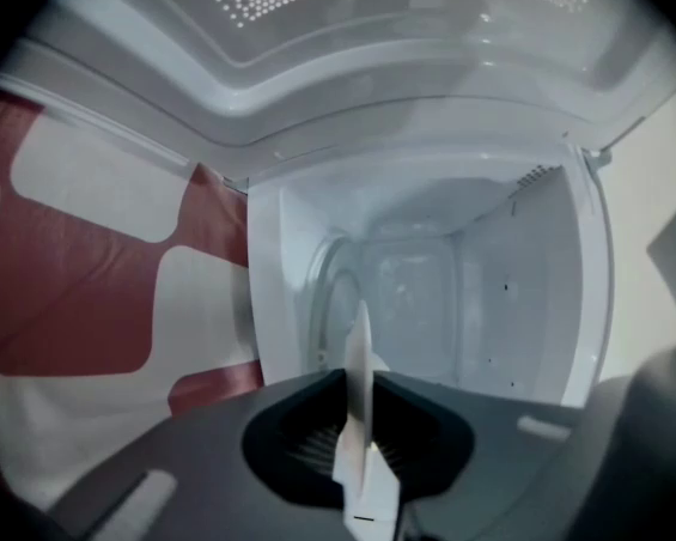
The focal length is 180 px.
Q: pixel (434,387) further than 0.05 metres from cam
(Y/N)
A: Y.
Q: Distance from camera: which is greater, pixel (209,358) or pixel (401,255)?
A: Pixel (401,255).
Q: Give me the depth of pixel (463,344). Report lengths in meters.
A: 0.263 metres.
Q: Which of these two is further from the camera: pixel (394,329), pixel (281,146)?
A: Pixel (394,329).
